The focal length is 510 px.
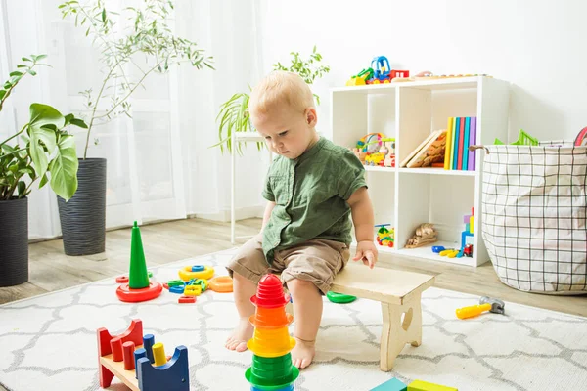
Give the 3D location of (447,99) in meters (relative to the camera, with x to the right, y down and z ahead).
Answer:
(0.77, -0.48, 2.55)

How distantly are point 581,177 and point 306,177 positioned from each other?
1.03 meters

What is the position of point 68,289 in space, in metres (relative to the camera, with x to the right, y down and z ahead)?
(-0.82, 0.35, 1.87)

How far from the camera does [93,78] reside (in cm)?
274

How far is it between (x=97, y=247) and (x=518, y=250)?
183 cm

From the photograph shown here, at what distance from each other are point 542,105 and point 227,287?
1578mm

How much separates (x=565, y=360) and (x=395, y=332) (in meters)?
0.44

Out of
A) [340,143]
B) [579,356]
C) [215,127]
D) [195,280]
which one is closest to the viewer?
[579,356]

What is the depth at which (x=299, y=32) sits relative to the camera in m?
3.13

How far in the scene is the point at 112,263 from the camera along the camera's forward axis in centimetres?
225

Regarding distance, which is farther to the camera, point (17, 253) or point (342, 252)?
point (17, 253)

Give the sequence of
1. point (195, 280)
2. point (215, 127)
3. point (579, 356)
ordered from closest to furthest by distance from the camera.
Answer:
point (579, 356) < point (195, 280) < point (215, 127)

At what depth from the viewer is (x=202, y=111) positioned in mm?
3221

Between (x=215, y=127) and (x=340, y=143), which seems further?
(x=215, y=127)

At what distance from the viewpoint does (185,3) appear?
3102mm

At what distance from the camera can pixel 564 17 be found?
216 centimetres

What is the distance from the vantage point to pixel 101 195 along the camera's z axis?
241 centimetres

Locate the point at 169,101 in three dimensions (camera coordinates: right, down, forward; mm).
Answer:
(-745, -569, 3072)

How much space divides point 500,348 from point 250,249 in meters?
0.71

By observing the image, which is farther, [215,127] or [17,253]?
[215,127]

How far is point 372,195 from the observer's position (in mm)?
2828

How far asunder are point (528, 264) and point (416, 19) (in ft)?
4.61

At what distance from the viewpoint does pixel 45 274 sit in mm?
2084
